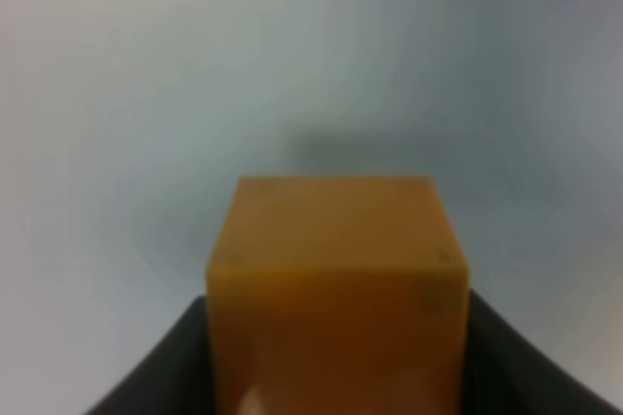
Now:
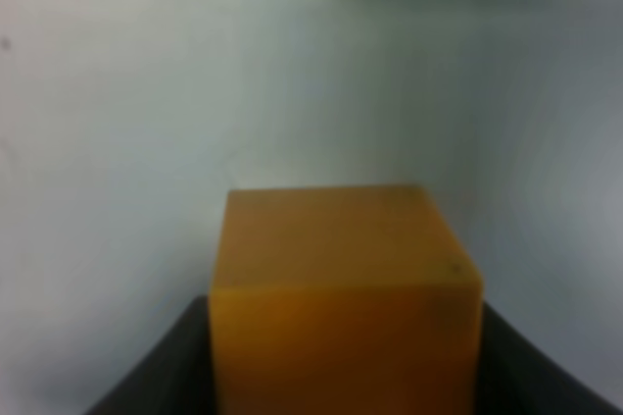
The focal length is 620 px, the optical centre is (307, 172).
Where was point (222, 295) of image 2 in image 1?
moved
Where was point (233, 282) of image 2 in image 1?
moved
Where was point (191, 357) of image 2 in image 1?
on the gripper
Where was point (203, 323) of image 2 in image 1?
on the gripper
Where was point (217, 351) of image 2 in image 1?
moved
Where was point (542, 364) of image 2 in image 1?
on the gripper
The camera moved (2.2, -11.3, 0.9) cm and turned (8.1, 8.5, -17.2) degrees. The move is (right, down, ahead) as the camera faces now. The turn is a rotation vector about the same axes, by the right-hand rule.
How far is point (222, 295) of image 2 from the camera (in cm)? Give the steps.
Match in image 1: it moved, so can't triangulate
Depth by eye ≈ 10.0 cm
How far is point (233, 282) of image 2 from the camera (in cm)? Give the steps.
Match in image 1: it moved, so can't triangulate
Depth by eye ≈ 10.1 cm
